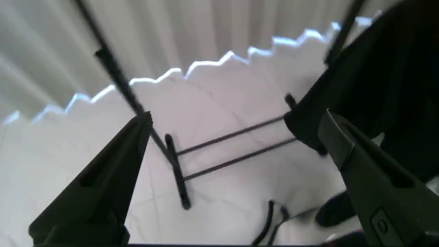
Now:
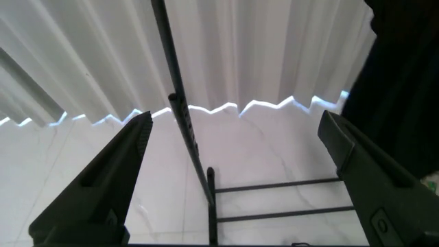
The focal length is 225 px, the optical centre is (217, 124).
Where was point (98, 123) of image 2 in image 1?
[37, 117]
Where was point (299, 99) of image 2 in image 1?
[238, 52]
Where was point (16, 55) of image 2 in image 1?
out of view
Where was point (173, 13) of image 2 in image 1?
out of view
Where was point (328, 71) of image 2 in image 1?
[258, 20]
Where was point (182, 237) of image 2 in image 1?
[154, 202]
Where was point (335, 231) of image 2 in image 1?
[287, 160]
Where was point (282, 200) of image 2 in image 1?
[239, 146]
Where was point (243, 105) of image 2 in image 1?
[186, 68]
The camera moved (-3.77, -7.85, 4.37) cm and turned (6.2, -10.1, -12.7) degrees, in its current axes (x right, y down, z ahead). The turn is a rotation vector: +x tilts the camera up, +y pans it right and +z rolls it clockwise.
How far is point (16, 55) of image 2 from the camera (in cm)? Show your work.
In image 1: out of view, so can't triangulate
Estimated depth: about 105.5 cm
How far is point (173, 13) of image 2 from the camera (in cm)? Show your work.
In image 1: out of view, so can't triangulate
Estimated depth: about 93.5 cm
